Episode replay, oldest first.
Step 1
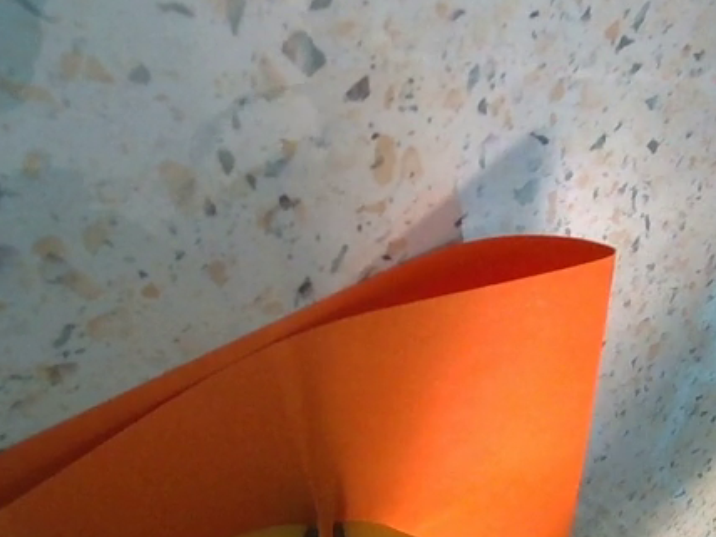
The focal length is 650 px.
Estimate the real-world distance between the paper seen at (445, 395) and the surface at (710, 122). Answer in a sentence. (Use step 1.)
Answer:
The straight-line distance between the paper seen at (445, 395) and the surface at (710, 122) is 65 millimetres.
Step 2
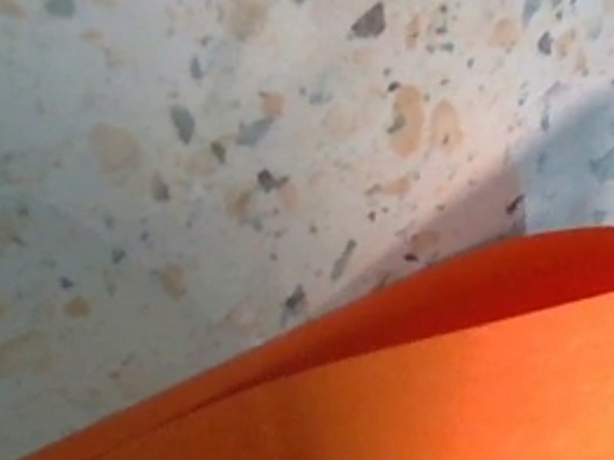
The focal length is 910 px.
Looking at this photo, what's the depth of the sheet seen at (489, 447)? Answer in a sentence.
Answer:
The camera is separated from the sheet seen at (489, 447) by 87 millimetres.
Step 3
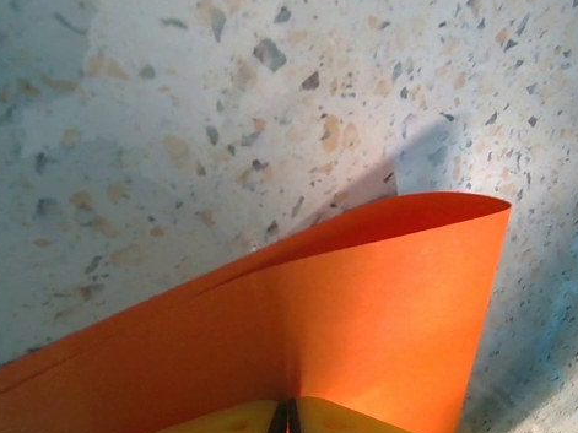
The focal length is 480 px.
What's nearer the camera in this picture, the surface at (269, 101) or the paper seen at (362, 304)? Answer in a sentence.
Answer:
Between the paper seen at (362, 304) and the surface at (269, 101), the nearer to the camera turns out to be the surface at (269, 101).
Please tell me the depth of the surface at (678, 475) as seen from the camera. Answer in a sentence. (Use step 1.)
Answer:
The depth of the surface at (678, 475) is 164 millimetres.
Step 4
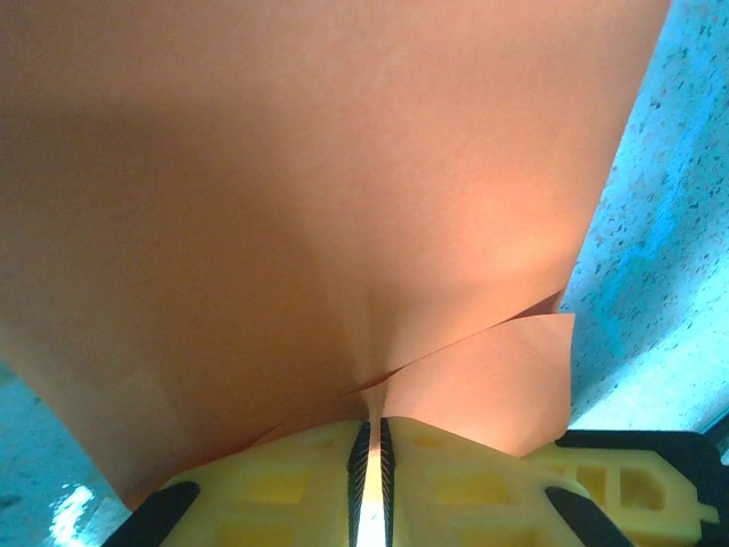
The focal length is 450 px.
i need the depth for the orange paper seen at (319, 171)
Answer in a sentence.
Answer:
Seen from the camera, the orange paper seen at (319, 171) lies at a depth of 56 millimetres.
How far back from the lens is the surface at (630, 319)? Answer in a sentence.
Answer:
From the lens, the surface at (630, 319) is about 144 millimetres away.
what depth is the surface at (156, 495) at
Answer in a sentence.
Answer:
The range from the camera to the surface at (156, 495) is 60 millimetres.
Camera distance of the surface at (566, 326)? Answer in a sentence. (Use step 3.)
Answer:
The picture puts the surface at (566, 326) at a depth of 152 millimetres.
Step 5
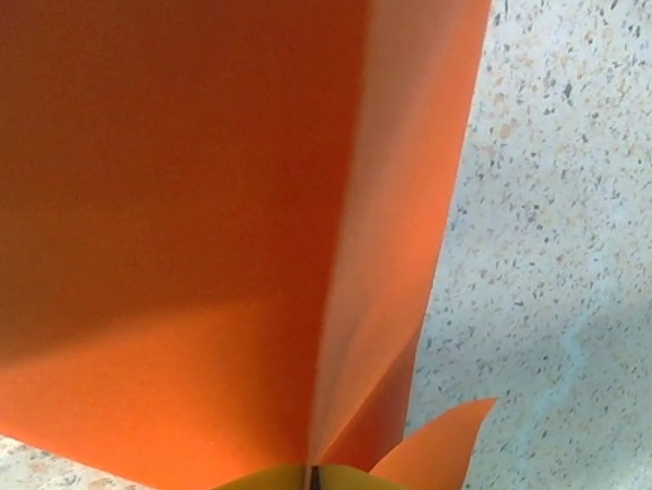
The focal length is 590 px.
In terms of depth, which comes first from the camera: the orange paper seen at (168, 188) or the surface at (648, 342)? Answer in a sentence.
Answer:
Out of the orange paper seen at (168, 188) and the surface at (648, 342), closest to the camera is the orange paper seen at (168, 188).
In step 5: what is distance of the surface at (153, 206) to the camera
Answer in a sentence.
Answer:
The surface at (153, 206) is at a depth of 98 millimetres.
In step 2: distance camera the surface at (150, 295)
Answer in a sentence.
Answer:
The estimated depth of the surface at (150, 295) from the camera is 66 millimetres.
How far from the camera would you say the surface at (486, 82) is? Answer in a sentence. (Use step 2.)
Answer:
Relative to the camera, the surface at (486, 82) sits at a depth of 77 millimetres.
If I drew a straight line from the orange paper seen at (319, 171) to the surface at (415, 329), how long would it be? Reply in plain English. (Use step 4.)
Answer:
Straight-line distance, the orange paper seen at (319, 171) to the surface at (415, 329): 39 millimetres.
